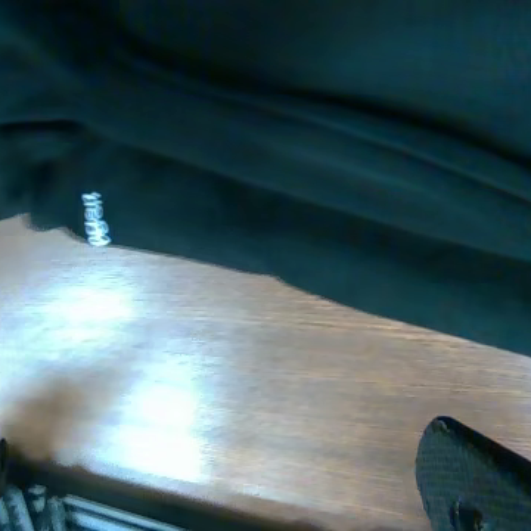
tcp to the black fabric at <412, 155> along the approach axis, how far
Something like 4.2 inches.

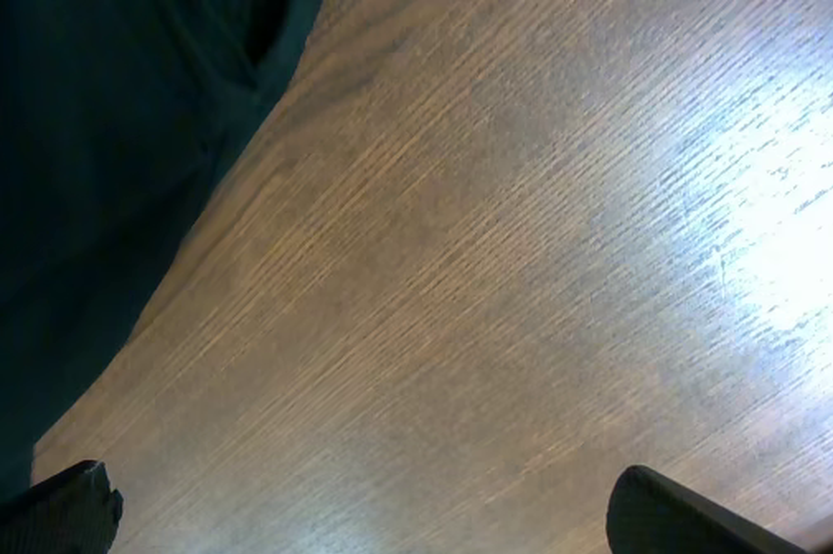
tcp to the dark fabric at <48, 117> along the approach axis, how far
Something like 5.8 inches.

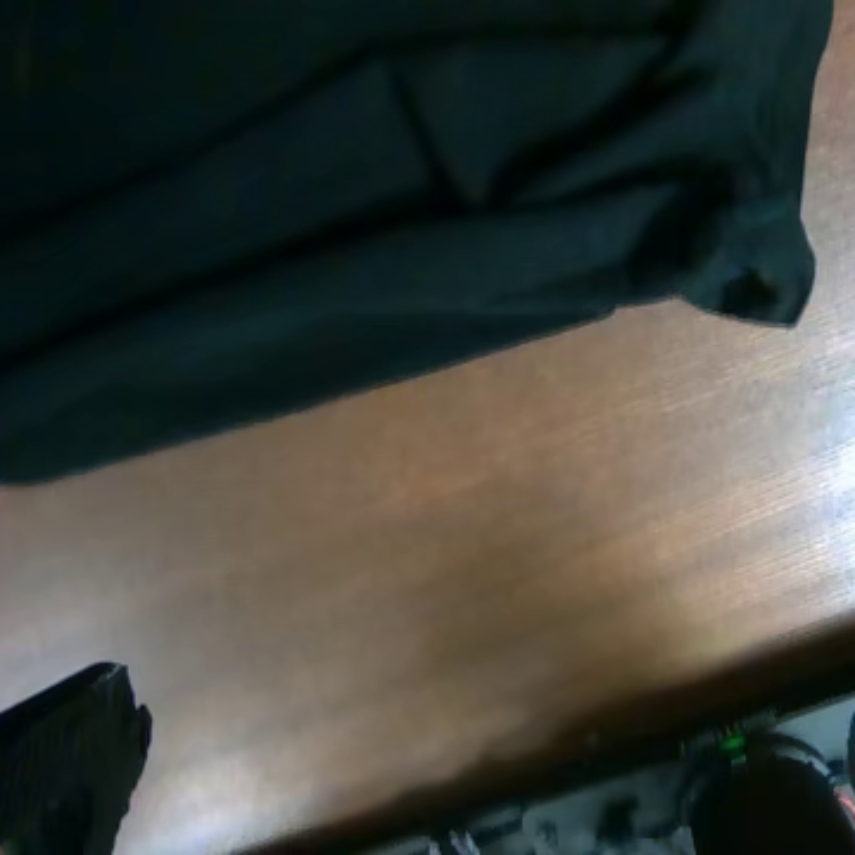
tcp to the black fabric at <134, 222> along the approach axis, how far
Something like 9.1 inches.

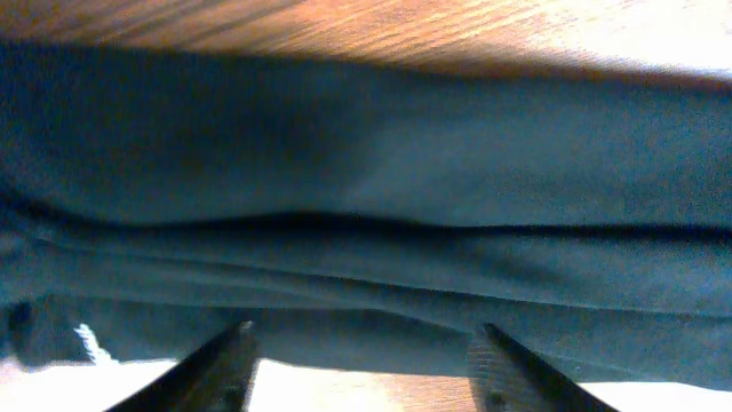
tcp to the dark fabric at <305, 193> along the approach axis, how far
Something like 2.2 inches.

